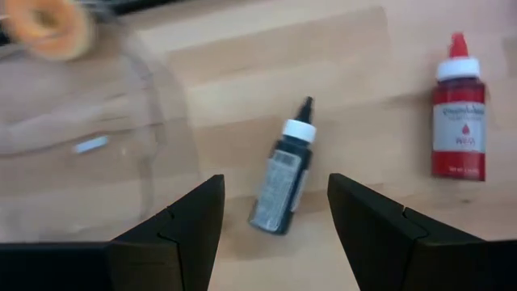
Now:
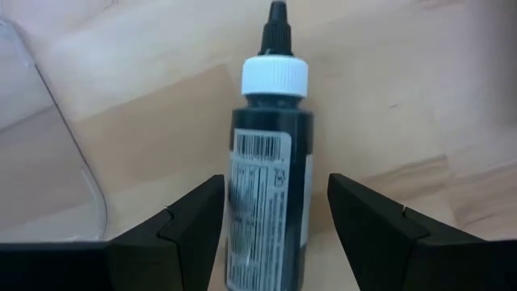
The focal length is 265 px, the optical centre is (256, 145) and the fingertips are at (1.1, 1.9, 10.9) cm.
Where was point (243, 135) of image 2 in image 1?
[279, 152]
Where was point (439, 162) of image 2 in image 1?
[378, 186]
